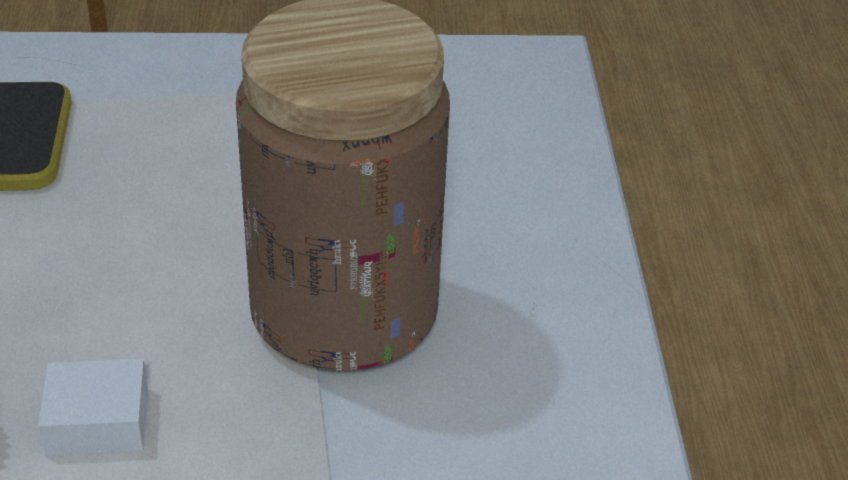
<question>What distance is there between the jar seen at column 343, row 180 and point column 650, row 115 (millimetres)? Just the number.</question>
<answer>1832</answer>
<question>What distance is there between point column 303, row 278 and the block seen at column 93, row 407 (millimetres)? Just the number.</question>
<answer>81</answer>
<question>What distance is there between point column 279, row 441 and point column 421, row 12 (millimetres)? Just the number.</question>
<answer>2009</answer>
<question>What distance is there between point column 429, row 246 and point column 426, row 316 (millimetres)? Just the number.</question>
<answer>34</answer>
